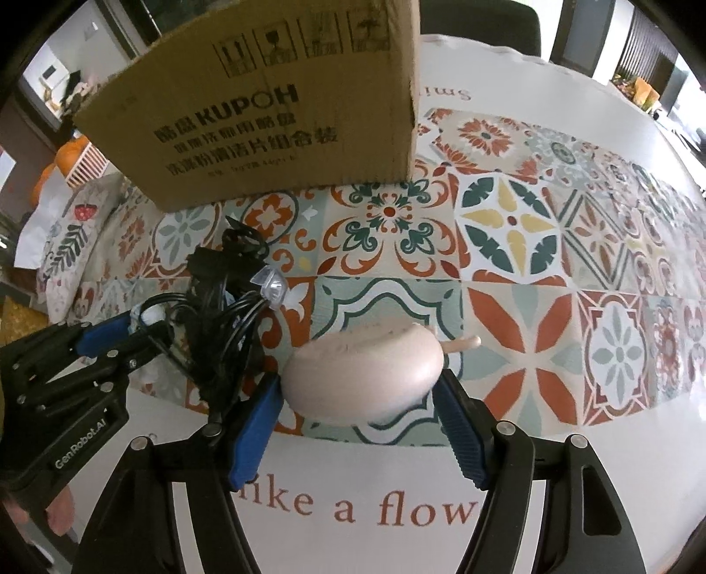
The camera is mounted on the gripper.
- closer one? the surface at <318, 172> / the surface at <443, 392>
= surface at <443, 392>
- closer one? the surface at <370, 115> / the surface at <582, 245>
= surface at <370, 115>
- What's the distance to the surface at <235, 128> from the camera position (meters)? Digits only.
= 0.128
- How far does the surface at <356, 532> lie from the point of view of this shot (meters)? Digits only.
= 0.123
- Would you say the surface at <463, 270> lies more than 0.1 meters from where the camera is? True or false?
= True.
